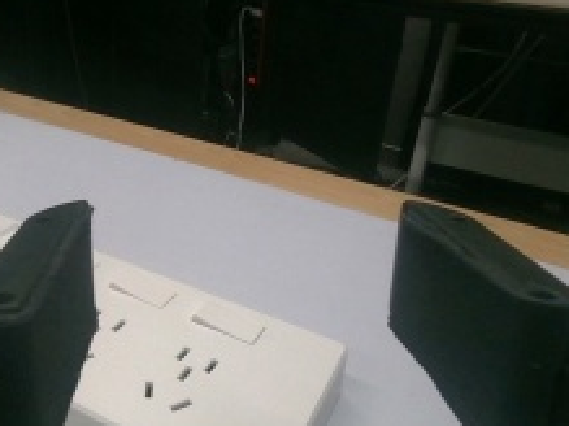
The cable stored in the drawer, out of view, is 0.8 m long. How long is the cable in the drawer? 0.8 m
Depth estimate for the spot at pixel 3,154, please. Roughly 0.43 m from the viewpoint.
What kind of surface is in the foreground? a pale tabletop with a wood-coloured edge
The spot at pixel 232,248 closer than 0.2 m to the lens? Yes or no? no
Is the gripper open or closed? open
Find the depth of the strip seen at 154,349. Around 0.22 m.
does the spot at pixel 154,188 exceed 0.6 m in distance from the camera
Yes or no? no
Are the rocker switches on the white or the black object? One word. white
